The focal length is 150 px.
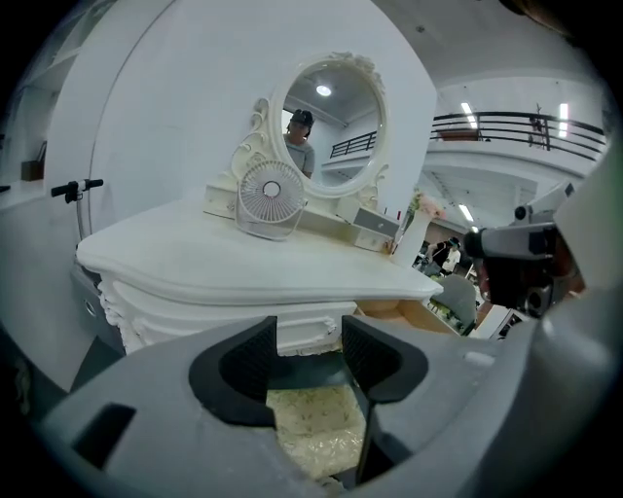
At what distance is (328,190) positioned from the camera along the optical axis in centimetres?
58.3

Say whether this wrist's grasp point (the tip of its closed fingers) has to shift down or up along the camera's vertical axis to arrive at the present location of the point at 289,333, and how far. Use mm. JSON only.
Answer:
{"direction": "down", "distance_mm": 94}

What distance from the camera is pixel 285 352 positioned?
0.802ft

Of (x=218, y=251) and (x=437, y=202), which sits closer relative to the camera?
(x=218, y=251)

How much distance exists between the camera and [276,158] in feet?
1.52

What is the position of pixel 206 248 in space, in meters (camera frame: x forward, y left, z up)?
(0.222, 0.180, -0.004)

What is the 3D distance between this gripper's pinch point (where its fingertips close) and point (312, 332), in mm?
178

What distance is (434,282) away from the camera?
51.3 cm

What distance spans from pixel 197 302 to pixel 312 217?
1.414 ft

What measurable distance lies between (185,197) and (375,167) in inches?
31.82

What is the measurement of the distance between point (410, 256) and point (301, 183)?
1.701ft

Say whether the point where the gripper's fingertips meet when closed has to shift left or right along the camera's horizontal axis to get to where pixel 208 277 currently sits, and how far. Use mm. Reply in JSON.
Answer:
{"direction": "left", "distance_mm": 140}

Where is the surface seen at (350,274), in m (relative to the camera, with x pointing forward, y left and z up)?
(0.328, -0.090, -0.066)

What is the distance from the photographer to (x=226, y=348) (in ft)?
0.17

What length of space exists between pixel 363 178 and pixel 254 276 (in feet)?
2.10

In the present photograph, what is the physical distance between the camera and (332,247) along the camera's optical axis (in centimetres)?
48.2

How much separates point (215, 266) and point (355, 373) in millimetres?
209

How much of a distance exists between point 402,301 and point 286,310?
18.74 inches

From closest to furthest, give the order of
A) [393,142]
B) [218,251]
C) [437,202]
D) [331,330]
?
1. [218,251]
2. [331,330]
3. [437,202]
4. [393,142]

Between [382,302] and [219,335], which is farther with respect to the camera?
[382,302]

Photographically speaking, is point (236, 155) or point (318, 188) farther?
point (318, 188)

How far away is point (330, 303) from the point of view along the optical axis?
9.88 inches

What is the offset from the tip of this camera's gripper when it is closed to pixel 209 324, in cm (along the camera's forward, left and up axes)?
(4.2, 13.7, -4.6)

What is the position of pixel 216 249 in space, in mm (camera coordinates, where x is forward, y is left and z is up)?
(231, 165, -6)

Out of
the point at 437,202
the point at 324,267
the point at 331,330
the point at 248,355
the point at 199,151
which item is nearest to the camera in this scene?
the point at 248,355

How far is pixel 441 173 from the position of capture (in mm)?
2540

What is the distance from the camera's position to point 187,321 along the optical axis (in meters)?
0.14
